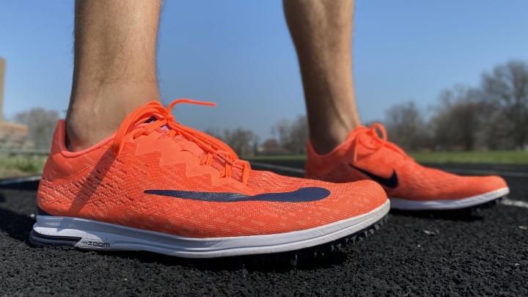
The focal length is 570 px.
(1) I'd like the distance from the camera to the white midsole at (x=200, y=247).
[A] 441 mm [B] 745 mm
Solution: [A]
(2) I want to know how far the orange track spike shoe at (x=188, y=196) is from the camera.
[A] 460 mm [B] 774 mm
Solution: [A]
(3) Not the pixel distance, the real one: how far is the shoe outsole at (x=243, y=258) from the nike swoosh logo at (x=241, y=197)?
[A] 52 mm [B] 36 mm
Solution: [A]
(4) how far is the white midsole at (x=200, y=247) from the orange track spike shoe at (x=188, y=196) in real life
[A] 21 mm [B] 43 mm
Solution: [B]
